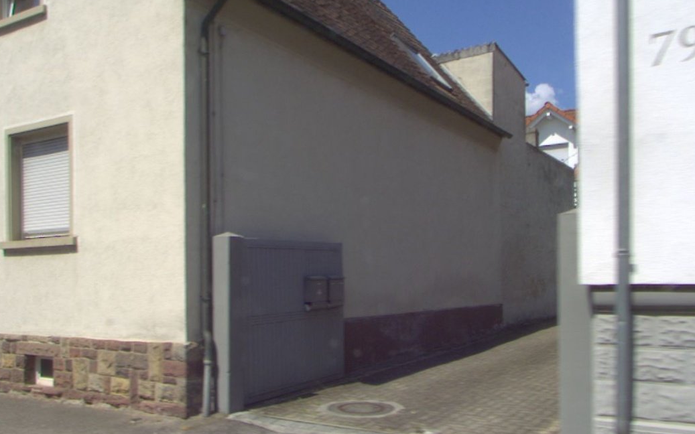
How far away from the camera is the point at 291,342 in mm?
8001

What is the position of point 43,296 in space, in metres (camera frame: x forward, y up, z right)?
(8.02, -0.96, -3.81)

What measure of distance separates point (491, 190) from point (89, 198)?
981 cm

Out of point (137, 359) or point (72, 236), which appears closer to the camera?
point (137, 359)

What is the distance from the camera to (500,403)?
7.43 meters

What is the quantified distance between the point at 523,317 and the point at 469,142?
5.25 meters

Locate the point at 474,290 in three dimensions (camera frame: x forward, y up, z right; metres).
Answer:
(14.05, -1.50, 2.68)

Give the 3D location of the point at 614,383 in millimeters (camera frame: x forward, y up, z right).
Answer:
(4641, -1128, 1870)

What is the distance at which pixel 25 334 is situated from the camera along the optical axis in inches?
321

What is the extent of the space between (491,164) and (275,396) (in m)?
9.25

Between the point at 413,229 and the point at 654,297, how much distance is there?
7.15m

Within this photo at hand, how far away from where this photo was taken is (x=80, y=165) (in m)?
7.79

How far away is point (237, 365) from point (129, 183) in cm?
232

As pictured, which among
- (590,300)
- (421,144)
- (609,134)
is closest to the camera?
(609,134)

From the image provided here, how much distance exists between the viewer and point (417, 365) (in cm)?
1037

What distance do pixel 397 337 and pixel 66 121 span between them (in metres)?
5.85

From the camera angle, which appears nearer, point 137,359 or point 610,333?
point 610,333

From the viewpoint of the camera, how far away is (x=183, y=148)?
6.95 meters

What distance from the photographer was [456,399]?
24.9ft

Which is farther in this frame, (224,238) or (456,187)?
(456,187)

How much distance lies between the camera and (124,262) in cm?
729

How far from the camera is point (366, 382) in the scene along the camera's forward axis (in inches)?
344

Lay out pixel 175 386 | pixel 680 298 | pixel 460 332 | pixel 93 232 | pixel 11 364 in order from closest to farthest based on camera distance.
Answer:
1. pixel 680 298
2. pixel 175 386
3. pixel 93 232
4. pixel 11 364
5. pixel 460 332
